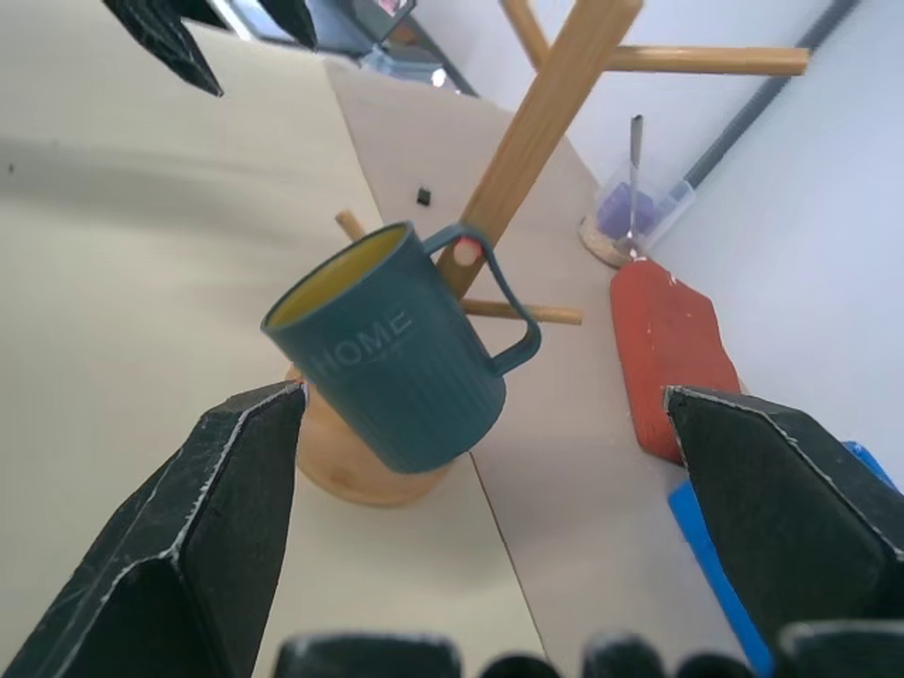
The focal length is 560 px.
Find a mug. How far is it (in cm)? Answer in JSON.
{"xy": [375, 325], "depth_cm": 22.0}
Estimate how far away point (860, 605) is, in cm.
6.0
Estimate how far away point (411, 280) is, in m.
0.229
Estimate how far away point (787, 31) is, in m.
0.767
